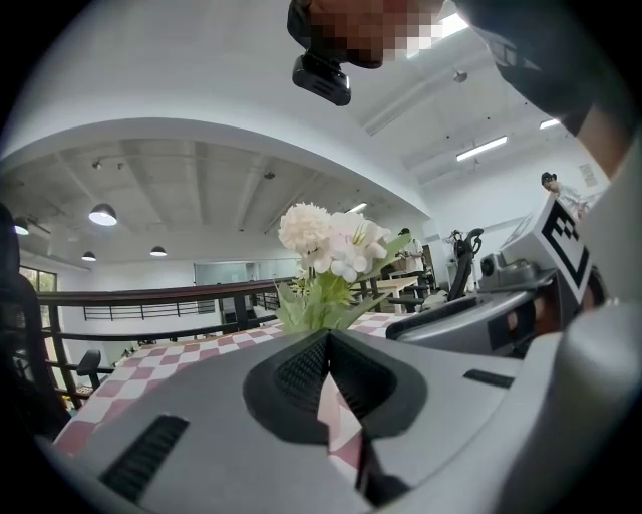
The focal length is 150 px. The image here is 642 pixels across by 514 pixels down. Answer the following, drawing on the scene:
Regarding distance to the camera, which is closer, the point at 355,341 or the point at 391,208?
the point at 355,341

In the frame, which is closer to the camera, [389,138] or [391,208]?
[389,138]

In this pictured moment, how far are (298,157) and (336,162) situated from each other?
480 mm

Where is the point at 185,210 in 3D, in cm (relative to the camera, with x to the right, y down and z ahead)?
(-445.8, -150.9, 378.5)

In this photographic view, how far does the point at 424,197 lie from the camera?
13.918 ft

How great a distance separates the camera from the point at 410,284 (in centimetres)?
198.9

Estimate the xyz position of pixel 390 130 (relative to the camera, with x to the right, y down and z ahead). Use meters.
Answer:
(1.482, -2.773, 2.564)

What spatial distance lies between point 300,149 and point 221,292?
59.05 inches

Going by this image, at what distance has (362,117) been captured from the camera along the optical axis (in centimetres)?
237.6

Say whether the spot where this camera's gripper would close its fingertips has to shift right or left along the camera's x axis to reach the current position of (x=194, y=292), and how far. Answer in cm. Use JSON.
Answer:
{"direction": "left", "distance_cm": 69.1}

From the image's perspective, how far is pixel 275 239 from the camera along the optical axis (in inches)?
264.41

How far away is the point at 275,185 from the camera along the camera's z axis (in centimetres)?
384.0

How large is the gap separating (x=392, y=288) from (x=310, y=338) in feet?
6.33

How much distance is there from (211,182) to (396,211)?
5904mm

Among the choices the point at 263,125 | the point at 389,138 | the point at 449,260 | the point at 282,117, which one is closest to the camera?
the point at 263,125

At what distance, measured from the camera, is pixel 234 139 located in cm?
105.8

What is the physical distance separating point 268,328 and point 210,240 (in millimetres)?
6229

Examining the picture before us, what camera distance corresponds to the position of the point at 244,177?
10.808 ft

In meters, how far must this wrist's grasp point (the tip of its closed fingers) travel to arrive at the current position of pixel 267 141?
1.67

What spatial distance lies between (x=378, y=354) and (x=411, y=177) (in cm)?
510.0

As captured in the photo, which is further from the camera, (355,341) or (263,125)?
(263,125)

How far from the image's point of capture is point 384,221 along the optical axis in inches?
216.90

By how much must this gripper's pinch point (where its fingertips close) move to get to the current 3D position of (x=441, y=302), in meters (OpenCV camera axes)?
(0.989, 0.332, 0.938)

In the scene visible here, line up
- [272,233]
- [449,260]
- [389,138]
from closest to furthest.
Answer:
1. [389,138]
2. [449,260]
3. [272,233]

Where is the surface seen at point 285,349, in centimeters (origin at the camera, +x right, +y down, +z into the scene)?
(-2.1, 5.3, 7.6)

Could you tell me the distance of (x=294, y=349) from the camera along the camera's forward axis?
3.09 inches

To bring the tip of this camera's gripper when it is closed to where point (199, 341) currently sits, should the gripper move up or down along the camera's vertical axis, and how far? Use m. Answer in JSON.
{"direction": "down", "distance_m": 0.309}
